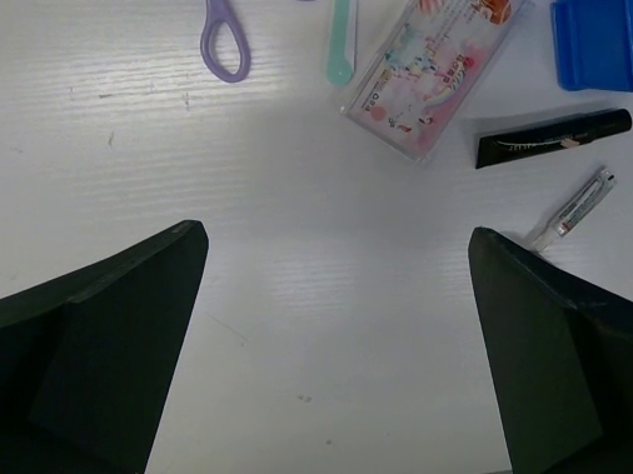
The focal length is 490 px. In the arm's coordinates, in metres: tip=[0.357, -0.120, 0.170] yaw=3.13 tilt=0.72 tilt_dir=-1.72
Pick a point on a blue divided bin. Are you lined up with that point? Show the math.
Blue divided bin: at (624, 28)
Spot straight below the gripper: (314, 162)
Gap right in the image ≈ 0.146 m
Gap up in the image ≈ 0.074 m
Image right, in the arm's axes = (cos(yaw), sin(yaw)) = (cos(3.13), sin(3.13)) = (-1.000, 0.012)
Image up, in the arm's axes = (-sin(yaw), cos(yaw)) = (-0.012, -1.000)
Move = gap right × image right + gap up × image up = 0.146 × (-1.000, 0.012) + 0.074 × (-0.012, -1.000) = (-0.147, -0.072) m
Target = tip + move = (0.357, -0.120) + (-0.147, -0.072) = (0.210, -0.192) m
Distance to move = √((-0.147)² + (-0.072)²) = 0.164 m
Lined up (within 0.02 m)? 0.164 ≥ 0.02, so no
